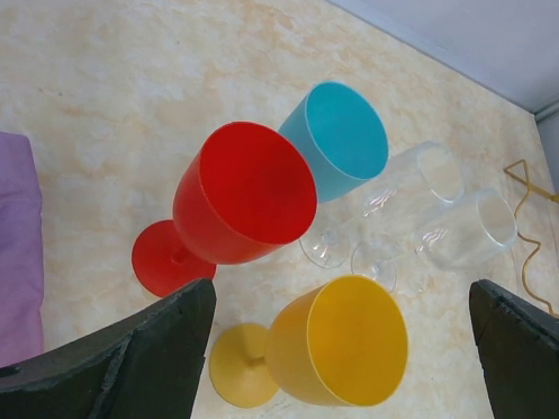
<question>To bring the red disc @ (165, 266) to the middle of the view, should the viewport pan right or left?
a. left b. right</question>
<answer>a</answer>
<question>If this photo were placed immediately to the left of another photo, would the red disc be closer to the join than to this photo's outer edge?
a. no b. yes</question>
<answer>a</answer>
